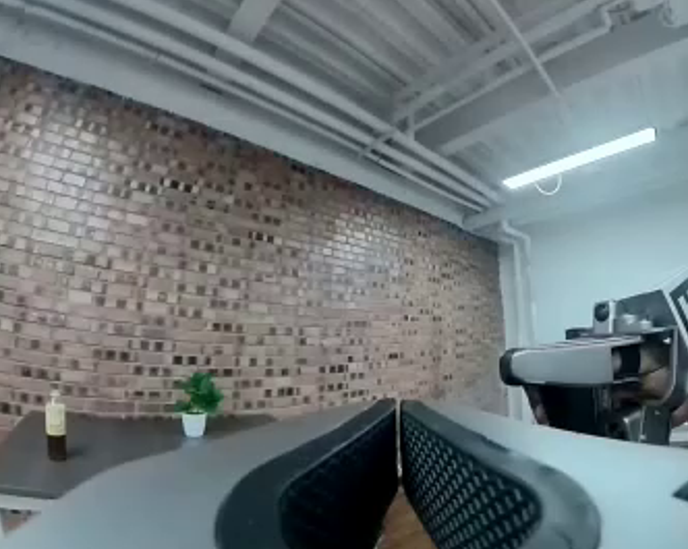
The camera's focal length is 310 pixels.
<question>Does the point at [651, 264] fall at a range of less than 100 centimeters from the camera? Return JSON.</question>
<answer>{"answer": false}</answer>
